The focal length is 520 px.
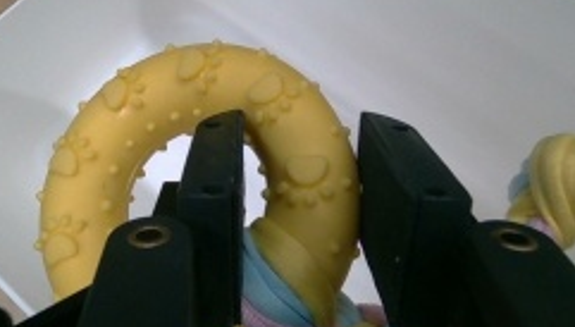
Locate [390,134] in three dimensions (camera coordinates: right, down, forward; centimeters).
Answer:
(1.8, -0.5, 9.5)

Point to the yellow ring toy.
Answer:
(161, 163)

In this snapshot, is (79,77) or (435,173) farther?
(79,77)

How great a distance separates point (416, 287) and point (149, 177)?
24.1 centimetres

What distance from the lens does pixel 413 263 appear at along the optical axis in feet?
0.258

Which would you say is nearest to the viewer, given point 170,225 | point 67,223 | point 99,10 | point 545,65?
point 170,225

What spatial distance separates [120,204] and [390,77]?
19.9cm

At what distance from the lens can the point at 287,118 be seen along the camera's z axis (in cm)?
10.0

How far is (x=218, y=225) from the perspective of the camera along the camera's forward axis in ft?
0.248

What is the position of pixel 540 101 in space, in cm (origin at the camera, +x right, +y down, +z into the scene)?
(10.3, -2.6, 21.7)

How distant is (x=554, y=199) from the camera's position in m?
0.091

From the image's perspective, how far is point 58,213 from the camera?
99 millimetres

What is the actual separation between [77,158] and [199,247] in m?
0.040

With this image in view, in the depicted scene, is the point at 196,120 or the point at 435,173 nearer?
the point at 435,173

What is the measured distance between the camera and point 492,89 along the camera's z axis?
0.764 feet

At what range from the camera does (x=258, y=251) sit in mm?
93

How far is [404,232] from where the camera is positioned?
3.09 inches
